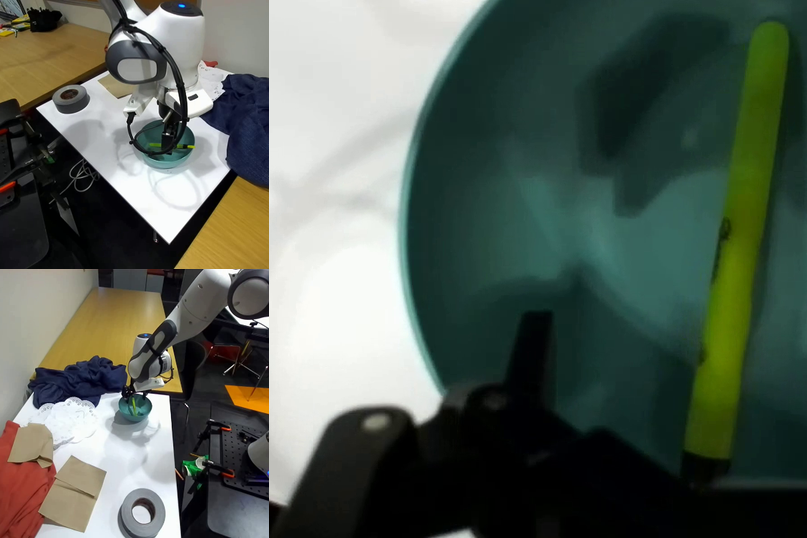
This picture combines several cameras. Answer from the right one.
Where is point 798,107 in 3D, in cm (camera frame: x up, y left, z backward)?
(5.0, -8.0, -19.5)

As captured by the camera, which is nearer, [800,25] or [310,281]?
[800,25]

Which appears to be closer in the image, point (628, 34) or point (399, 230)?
point (399, 230)

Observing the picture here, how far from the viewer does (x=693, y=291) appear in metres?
0.217

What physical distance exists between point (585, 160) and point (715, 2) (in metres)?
0.058

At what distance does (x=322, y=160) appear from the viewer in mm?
210

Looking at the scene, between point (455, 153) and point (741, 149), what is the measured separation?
8.4cm

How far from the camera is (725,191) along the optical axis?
0.206 m

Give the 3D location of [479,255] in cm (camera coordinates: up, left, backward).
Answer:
(0.4, 1.5, -17.5)

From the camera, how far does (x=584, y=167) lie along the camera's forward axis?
202mm

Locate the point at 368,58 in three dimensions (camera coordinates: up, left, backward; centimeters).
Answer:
(6.2, 4.9, -19.9)

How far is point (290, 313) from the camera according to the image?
228 millimetres

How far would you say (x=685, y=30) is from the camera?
0.600 feet

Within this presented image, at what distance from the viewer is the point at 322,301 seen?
226 millimetres

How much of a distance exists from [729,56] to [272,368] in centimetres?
18.1

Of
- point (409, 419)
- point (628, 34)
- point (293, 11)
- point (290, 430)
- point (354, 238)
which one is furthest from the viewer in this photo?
point (290, 430)

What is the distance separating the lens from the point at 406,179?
5.45 inches

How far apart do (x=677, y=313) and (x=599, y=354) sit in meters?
0.033

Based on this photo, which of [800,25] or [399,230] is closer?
[399,230]

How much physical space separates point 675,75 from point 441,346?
105 mm

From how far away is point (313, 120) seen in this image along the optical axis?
0.676 ft

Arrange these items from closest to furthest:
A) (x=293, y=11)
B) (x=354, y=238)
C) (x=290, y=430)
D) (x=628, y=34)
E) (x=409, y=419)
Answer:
(x=409, y=419) < (x=628, y=34) < (x=293, y=11) < (x=354, y=238) < (x=290, y=430)

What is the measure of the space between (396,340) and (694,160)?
11.6cm
